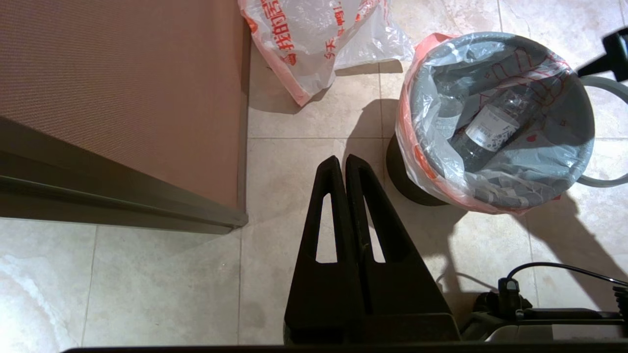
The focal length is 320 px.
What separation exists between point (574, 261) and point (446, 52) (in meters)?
0.562

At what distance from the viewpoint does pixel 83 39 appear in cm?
18.2

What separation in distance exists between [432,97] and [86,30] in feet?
1.272

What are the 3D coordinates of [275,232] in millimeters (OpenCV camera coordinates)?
(-79, 114, 687)

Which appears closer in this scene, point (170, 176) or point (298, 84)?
point (170, 176)

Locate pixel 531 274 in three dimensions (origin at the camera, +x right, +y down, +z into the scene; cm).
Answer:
(46.0, 20.3, 67.7)

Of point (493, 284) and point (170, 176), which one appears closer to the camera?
point (170, 176)

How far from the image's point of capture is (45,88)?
0.154 meters

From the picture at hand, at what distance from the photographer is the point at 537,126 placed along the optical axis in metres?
0.483

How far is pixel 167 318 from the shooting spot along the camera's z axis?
2.130ft

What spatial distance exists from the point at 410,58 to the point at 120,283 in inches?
30.75

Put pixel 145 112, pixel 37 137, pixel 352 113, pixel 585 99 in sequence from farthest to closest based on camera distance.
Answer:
pixel 352 113 > pixel 585 99 > pixel 145 112 > pixel 37 137

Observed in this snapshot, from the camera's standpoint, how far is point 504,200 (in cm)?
39.6

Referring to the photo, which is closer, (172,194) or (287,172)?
(172,194)

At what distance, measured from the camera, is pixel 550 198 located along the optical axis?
399mm

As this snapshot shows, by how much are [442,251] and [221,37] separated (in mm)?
586

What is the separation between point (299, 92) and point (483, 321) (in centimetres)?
50.0

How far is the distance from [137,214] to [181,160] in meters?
0.067

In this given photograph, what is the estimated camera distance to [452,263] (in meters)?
0.679

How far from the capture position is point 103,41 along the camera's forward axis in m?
0.200

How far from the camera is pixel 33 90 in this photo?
14.8cm

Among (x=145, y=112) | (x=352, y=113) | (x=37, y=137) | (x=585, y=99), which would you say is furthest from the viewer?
(x=352, y=113)

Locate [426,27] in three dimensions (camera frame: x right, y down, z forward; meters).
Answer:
(0.277, -0.370, 0.793)
